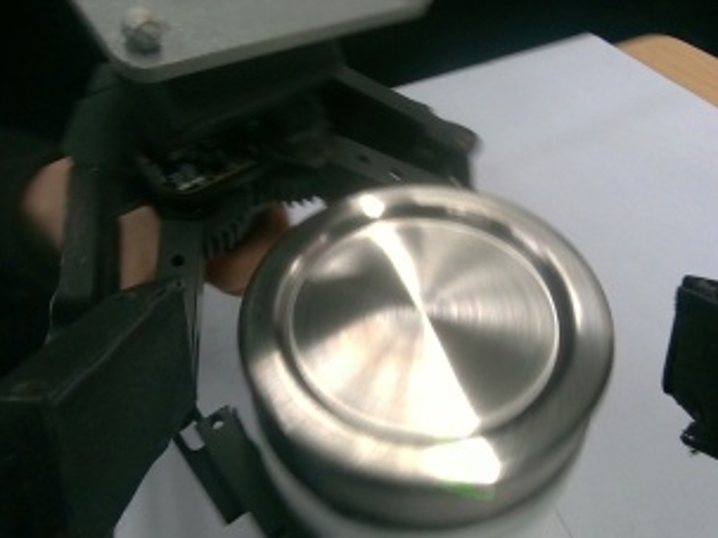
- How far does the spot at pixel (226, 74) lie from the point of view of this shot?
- 10.4 centimeters.
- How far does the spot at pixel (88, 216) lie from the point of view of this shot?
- 11.8 centimeters.
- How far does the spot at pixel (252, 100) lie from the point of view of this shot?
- 10.8 centimeters.
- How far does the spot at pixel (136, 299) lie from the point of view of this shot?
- 7.9 centimeters.
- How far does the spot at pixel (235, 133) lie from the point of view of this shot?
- 12.9 centimeters.
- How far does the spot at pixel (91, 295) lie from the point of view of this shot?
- 11.3 centimeters.
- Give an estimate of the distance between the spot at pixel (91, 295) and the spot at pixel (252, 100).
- 5.4 centimeters.
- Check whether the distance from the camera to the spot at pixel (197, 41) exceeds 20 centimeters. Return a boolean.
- False
